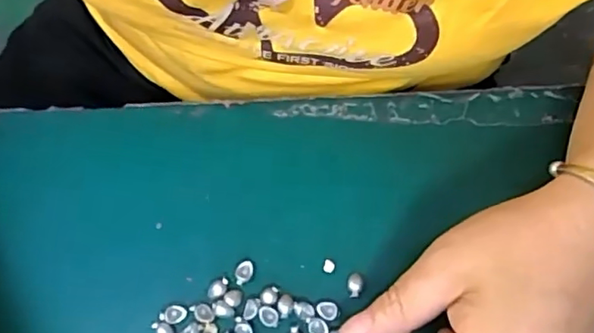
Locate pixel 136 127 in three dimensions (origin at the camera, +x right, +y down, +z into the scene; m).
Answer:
(-0.081, -0.020, 0.288)

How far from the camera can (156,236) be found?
10.57 inches

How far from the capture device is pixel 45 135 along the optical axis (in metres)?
0.286

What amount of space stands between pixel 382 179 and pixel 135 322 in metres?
0.132

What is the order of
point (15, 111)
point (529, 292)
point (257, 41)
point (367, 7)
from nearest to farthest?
1. point (529, 292)
2. point (367, 7)
3. point (257, 41)
4. point (15, 111)

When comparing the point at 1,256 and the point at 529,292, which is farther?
the point at 1,256

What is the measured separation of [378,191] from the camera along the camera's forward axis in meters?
0.275

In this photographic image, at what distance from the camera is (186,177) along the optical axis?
27.9 cm

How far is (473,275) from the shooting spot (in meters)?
0.208

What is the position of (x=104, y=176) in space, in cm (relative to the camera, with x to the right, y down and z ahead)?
(-9.5, 0.5, 28.0)

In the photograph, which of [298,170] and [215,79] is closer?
[298,170]

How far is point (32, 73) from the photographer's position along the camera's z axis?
44.0 centimetres

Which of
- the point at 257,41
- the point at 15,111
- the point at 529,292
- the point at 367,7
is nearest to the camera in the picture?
the point at 529,292

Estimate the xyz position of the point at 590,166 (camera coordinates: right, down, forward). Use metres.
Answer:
(0.115, 0.000, 0.223)

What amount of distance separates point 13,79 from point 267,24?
11.31 inches

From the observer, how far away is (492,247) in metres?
0.212

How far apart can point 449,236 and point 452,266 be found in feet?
0.048

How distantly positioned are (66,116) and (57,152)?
1.9 centimetres

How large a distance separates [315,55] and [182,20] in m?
0.061

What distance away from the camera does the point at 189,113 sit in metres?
0.288

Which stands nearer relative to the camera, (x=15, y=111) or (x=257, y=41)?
(x=257, y=41)

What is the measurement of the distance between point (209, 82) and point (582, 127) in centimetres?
19.0

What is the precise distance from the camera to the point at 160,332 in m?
0.251
